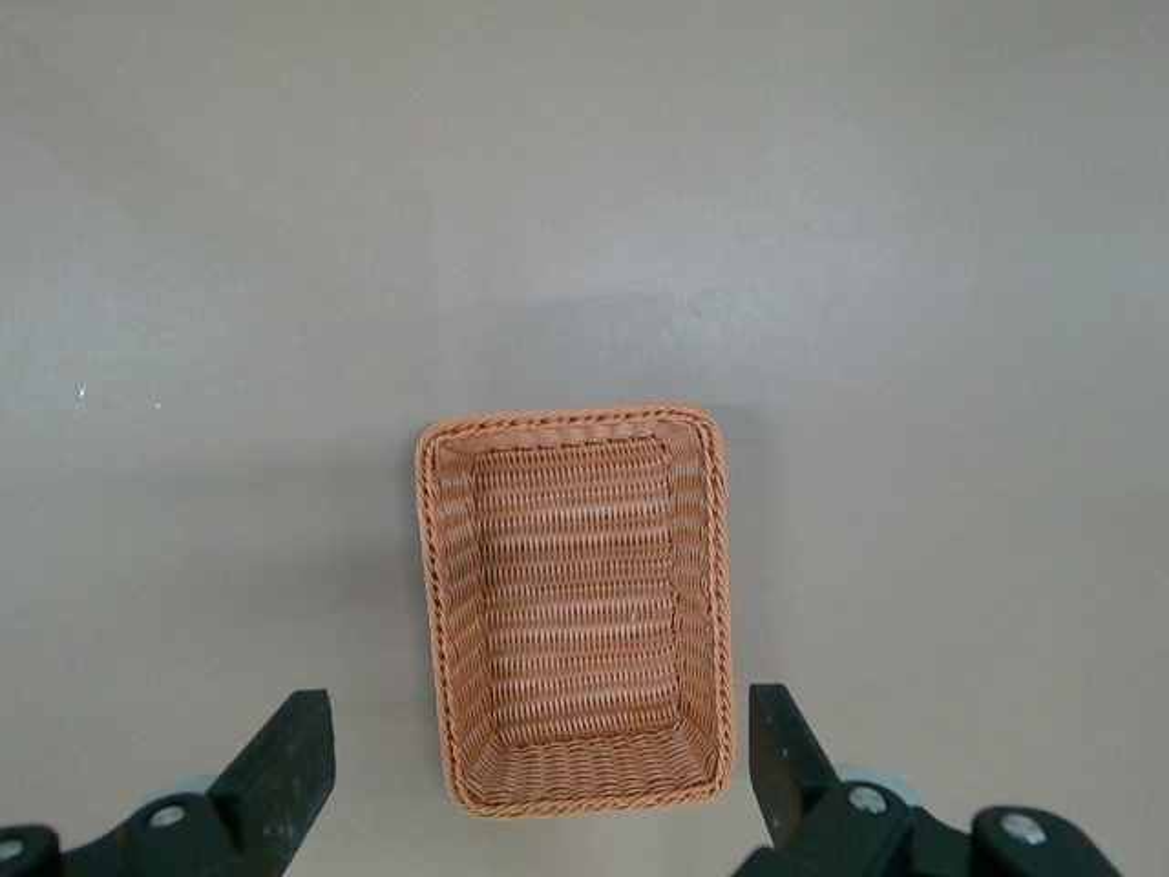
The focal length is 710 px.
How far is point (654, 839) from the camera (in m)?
0.656
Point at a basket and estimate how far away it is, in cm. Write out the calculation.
Location: (574, 525)
Endpoints: (566, 412), (591, 809)
Size in pixels = √((591 - 566)² + (809 - 412)²) = 398 px
Physical size ≈ 31.6 cm
Distance from the camera = focal length × physical size / size in pixels = 710 × 31.6 / 398 = 56.4 cm
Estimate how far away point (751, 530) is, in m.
0.632
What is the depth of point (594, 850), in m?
0.656
